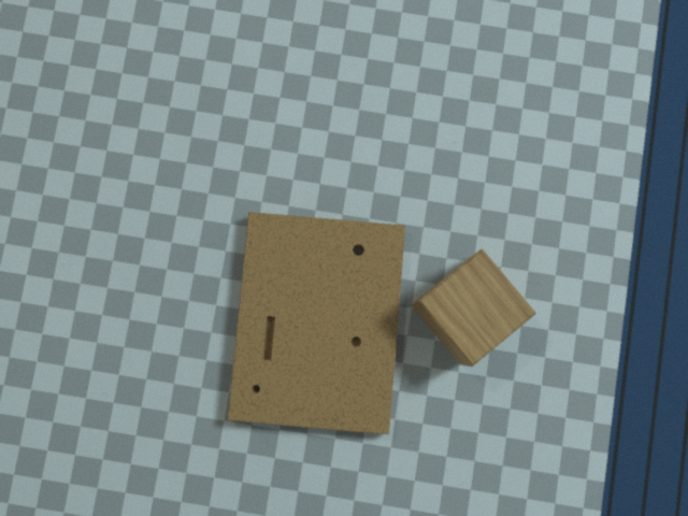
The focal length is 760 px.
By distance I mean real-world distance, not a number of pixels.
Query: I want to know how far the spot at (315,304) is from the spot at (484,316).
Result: 8.3 cm
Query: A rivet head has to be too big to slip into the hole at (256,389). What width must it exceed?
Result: 0.4 cm
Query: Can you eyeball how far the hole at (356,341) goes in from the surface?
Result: 0.6 cm
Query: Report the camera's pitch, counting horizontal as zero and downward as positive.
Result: 84 deg
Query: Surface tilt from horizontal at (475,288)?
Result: 0 deg
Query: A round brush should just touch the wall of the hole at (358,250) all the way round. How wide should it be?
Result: 0.6 cm
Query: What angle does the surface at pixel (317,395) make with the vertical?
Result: 90 deg
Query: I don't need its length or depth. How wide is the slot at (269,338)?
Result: 0.4 cm
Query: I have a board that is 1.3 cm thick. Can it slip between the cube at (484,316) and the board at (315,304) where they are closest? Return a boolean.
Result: false
